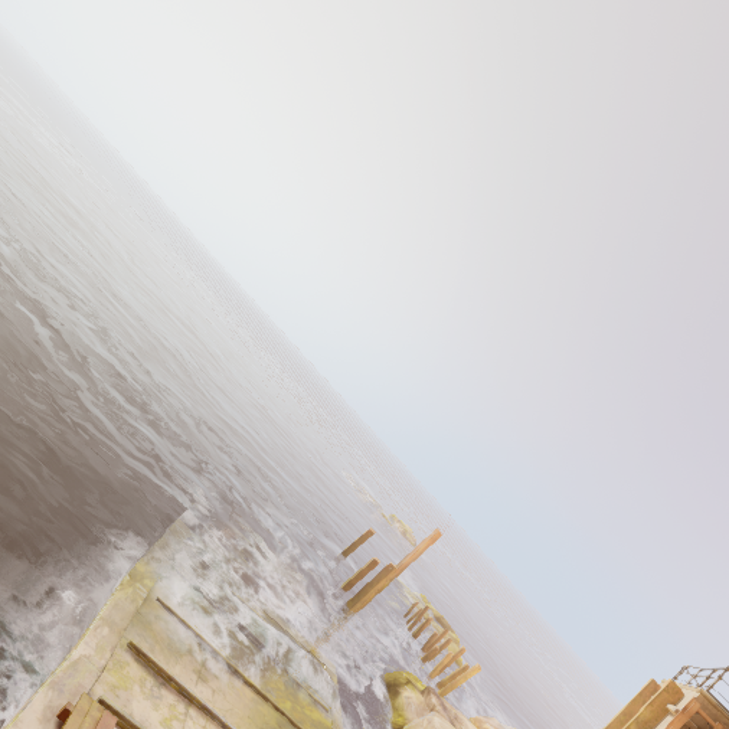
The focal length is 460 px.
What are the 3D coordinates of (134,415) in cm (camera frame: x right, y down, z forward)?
(-950, 225, 1983)

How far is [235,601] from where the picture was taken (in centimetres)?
1300

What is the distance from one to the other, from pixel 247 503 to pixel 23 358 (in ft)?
35.9

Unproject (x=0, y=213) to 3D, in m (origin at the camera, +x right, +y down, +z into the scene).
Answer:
(-19.29, -7.86, 26.62)

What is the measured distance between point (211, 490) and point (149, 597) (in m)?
10.3

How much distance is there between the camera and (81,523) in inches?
465

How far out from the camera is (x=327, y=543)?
28.4 meters

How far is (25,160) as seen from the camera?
4535cm

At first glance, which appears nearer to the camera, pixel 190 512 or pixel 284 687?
pixel 284 687

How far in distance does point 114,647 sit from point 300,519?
66.1ft

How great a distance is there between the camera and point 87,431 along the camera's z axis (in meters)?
15.7

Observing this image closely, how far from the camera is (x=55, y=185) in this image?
48.7m

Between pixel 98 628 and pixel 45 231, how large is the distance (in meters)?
30.9

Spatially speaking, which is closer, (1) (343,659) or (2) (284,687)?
(2) (284,687)

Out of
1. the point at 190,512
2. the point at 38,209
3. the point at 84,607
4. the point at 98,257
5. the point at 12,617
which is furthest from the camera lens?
the point at 98,257

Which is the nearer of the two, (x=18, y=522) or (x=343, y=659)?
(x=18, y=522)

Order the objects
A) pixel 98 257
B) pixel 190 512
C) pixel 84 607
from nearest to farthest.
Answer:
pixel 84 607, pixel 190 512, pixel 98 257

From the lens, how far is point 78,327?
74.2 ft

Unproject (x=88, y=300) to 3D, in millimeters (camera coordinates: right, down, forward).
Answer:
(-15400, -3436, 27389)

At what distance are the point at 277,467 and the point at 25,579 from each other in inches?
961

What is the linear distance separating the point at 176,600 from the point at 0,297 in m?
14.3

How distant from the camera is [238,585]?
45.5ft

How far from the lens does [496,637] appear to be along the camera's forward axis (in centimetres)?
6063
